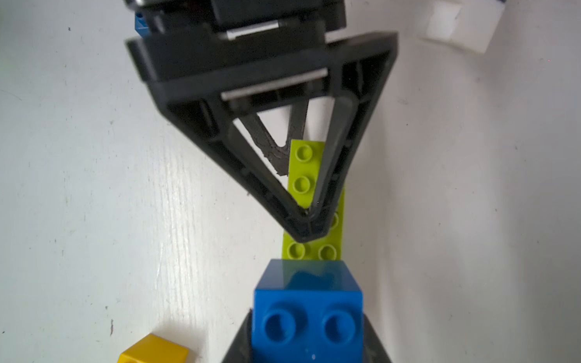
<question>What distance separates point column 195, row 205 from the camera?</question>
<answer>That's 204 millimeters.</answer>
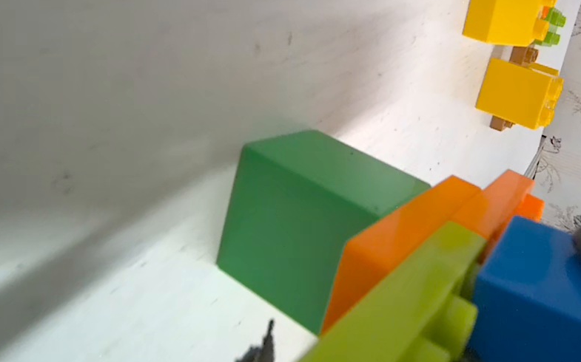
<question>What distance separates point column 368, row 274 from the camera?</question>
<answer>That's 96 millimeters.</answer>
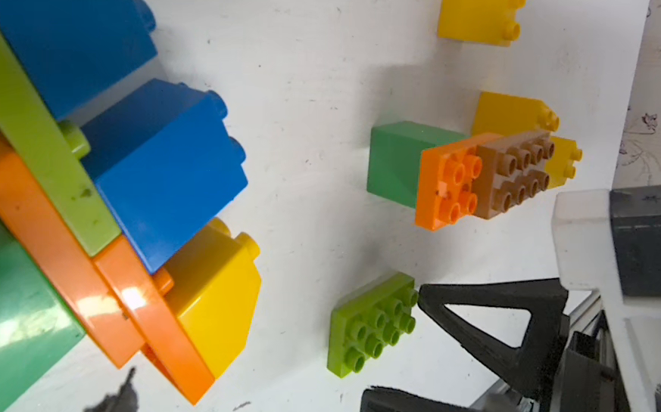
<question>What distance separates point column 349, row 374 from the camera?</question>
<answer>That's 281 millimeters.</answer>
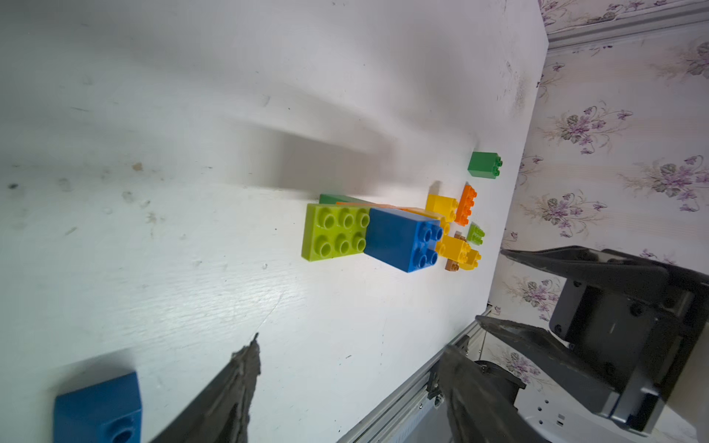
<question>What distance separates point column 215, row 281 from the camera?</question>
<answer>That's 168 millimeters.</answer>
